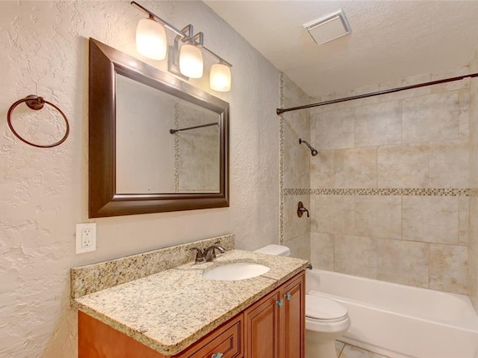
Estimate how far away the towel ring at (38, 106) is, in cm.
84.3
